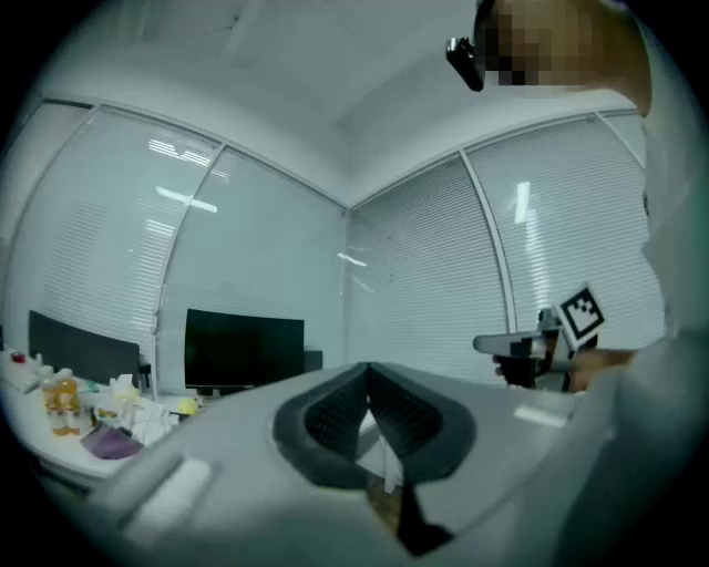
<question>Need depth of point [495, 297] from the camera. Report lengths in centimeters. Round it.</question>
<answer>67</answer>
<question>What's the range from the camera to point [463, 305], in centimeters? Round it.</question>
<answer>78</answer>
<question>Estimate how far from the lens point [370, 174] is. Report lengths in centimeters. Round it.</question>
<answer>140</answer>
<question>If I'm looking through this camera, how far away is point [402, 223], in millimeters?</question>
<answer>1119</answer>
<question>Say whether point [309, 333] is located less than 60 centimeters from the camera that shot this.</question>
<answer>No</answer>
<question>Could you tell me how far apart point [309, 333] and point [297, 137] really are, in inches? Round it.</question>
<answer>68</answer>
